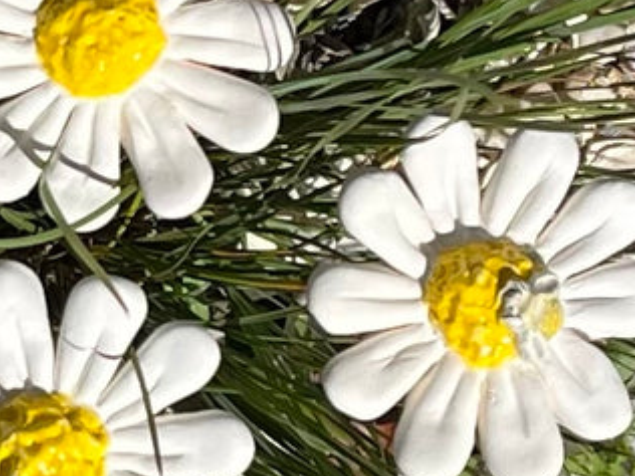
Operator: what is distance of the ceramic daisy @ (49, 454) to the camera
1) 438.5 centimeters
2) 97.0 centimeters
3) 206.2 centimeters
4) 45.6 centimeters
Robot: 4)
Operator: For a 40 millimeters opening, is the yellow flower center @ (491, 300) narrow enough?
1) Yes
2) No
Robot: 1)
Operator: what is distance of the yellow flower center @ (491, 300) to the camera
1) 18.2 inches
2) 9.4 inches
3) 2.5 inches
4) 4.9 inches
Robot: 1)
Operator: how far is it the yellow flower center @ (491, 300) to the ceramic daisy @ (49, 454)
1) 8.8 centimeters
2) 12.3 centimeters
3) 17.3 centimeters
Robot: 1)
